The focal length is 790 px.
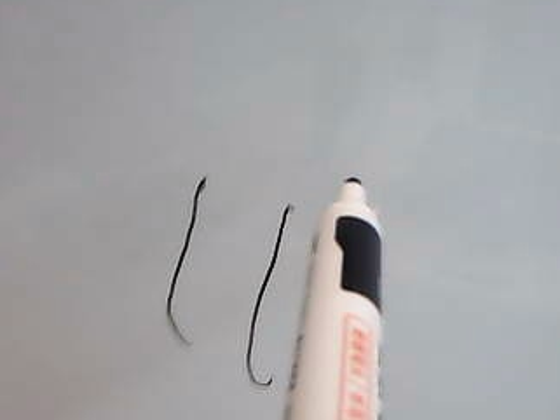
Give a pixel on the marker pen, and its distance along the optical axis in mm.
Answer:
(332,419), 114 mm

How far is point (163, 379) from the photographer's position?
685 mm

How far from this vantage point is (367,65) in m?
0.502

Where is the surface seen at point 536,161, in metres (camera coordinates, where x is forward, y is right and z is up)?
(0.474, 0.157, 0.031)

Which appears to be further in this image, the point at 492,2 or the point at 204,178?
the point at 204,178

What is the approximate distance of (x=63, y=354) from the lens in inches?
28.54

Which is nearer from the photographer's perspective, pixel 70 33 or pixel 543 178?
pixel 543 178

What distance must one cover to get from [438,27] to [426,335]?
21.7 cm

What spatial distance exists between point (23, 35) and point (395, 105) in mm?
283

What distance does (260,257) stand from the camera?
0.594 m

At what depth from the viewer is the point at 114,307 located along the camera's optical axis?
0.678 metres

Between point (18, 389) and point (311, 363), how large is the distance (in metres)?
0.699

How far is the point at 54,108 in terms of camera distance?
2.050ft

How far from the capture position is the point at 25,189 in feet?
2.198

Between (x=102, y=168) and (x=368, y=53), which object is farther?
(x=102, y=168)

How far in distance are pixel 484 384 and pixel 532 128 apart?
0.194m

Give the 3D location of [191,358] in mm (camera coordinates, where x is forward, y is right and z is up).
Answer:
(663, -72, -121)

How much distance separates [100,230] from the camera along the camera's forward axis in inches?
25.68
